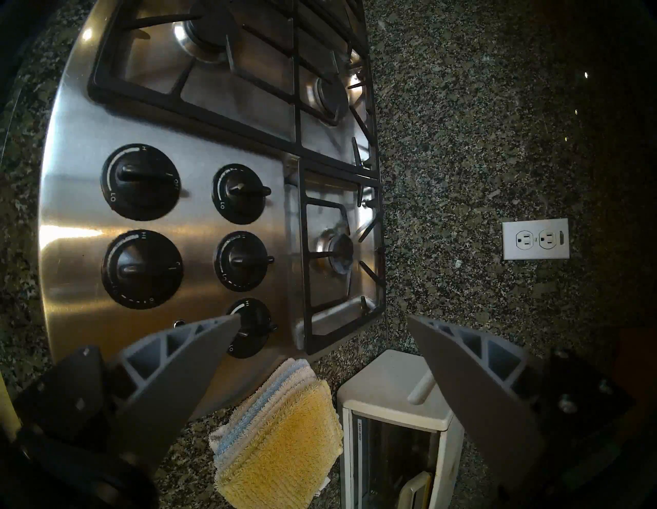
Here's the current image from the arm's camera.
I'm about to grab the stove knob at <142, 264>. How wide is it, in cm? Probably around 6.7 cm.
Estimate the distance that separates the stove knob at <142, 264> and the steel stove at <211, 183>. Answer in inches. Somewhere around 4.2 in.
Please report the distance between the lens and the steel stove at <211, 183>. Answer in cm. Roughly 25.3 cm.
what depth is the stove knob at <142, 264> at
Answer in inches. Close to 7.7 in.
